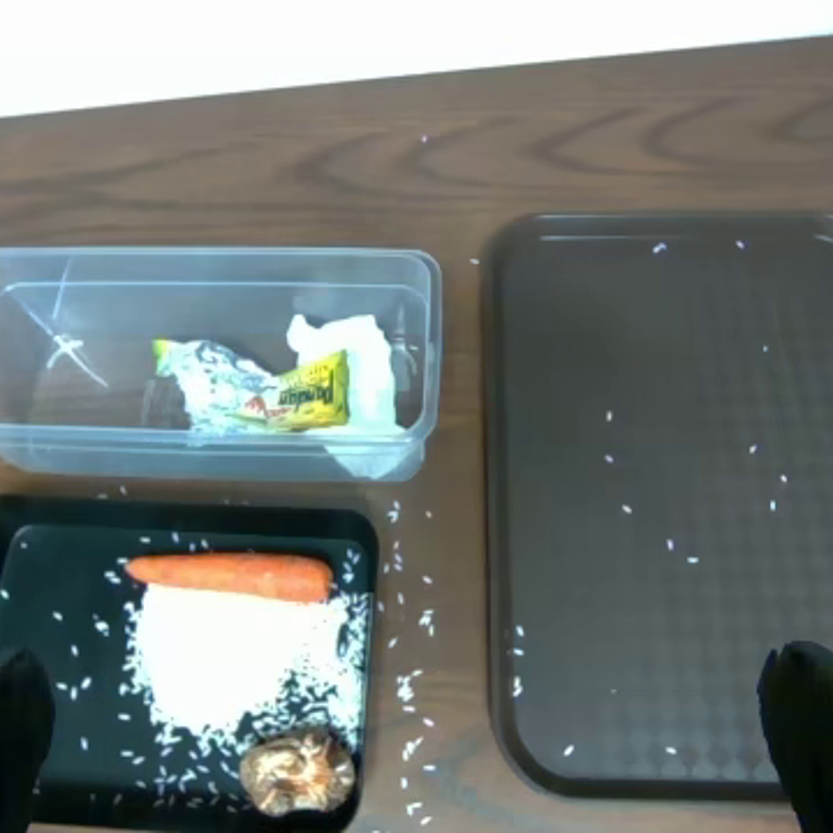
How far in front of the end effector tip, along its axis, is the carrot at [276, 577]?
1. 25.7 inches 2. 12.0 inches
Answer: 2
Which way must you shift to be aligned with the carrot at [276, 577]: left or right?
1. right 2. left
Answer: 2
